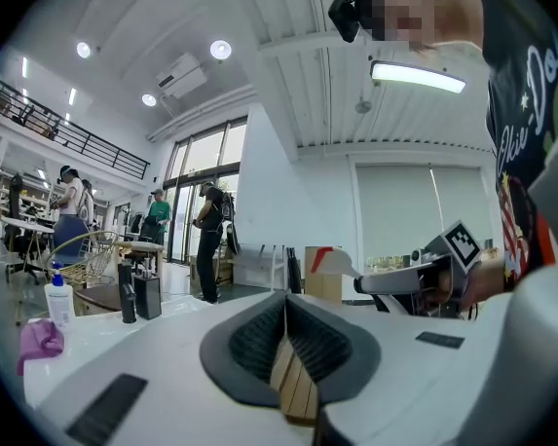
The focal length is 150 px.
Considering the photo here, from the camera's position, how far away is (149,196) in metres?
4.016

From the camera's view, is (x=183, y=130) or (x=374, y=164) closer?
(x=374, y=164)

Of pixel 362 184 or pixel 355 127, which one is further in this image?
pixel 362 184

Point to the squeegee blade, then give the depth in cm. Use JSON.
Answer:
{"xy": [333, 263], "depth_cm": 16.9}

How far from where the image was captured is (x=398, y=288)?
5.56 inches

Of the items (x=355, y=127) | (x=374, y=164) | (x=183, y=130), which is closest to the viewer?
(x=355, y=127)

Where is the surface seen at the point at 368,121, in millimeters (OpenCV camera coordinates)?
(1388, -1582, 1750)

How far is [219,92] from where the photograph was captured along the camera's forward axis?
333.6 cm

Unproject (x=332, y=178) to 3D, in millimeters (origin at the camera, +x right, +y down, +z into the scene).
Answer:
(972, -805, 2483)

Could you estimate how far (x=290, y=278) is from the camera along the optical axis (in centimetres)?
230.9

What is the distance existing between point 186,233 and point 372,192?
14.731 feet

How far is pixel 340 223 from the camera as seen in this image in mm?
2342

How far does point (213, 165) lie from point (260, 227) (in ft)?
8.294

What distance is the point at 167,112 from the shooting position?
3629mm

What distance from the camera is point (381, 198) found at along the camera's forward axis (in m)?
2.292

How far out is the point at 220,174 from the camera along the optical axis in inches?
140.78

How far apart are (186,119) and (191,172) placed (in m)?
1.941

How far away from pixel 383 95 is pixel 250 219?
2914 millimetres
